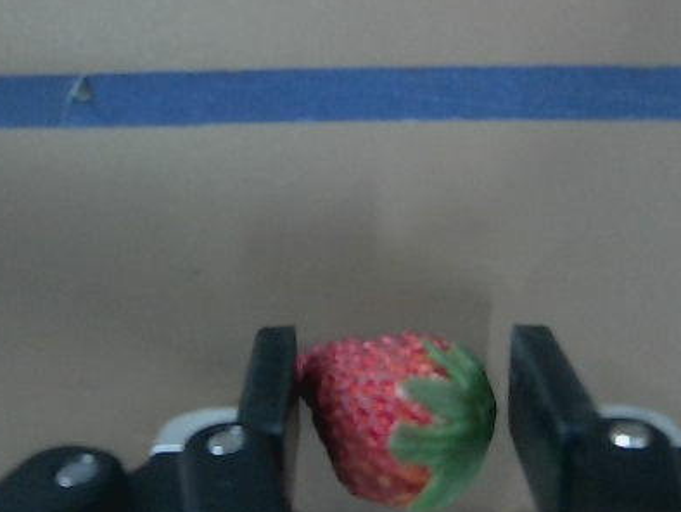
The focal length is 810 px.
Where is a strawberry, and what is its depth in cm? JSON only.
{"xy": [401, 405], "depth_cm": 13.3}
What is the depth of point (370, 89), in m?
0.145
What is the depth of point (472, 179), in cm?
15.0
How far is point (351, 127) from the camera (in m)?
0.147
